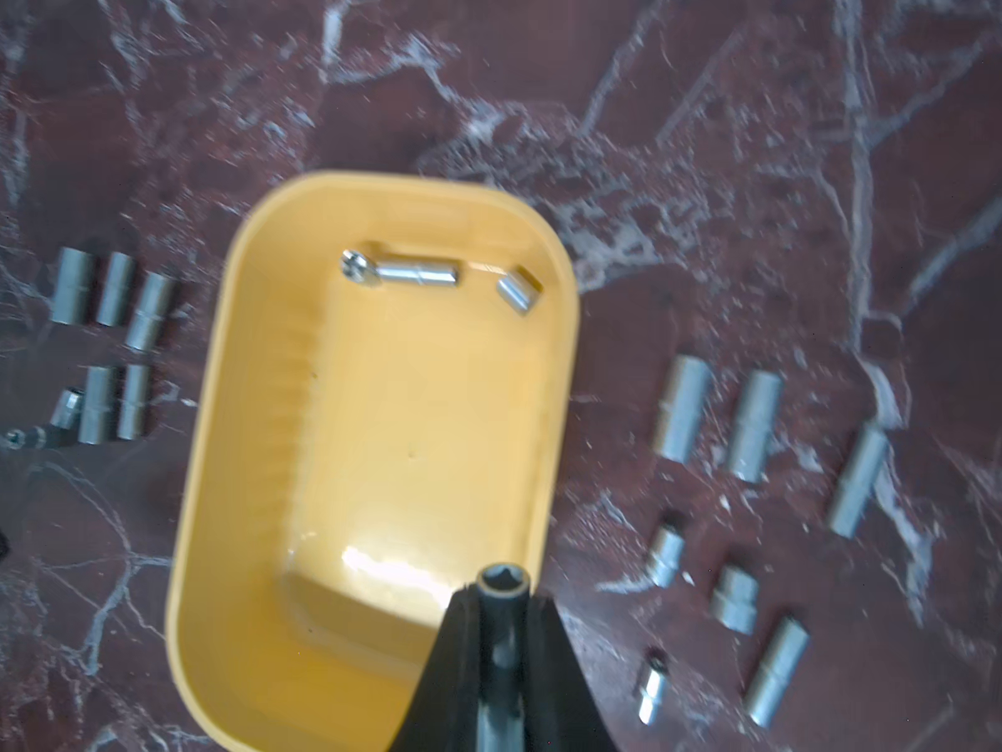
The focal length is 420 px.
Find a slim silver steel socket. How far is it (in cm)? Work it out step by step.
Location: (76, 270)
Opposite edges: (66, 324), (78, 250)
Size in pixels = sqrt((78 - 66)^2 + (324 - 250)^2) = 75 px
Actual size: about 4.8 cm
Distance = focal length * actual size / size in pixels = 420 * 4.8 / 75 = 26.9 cm
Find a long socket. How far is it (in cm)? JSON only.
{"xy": [760, 398], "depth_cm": 19.9}
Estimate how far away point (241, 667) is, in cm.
20.7
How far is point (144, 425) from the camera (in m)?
0.284
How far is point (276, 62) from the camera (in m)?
0.277
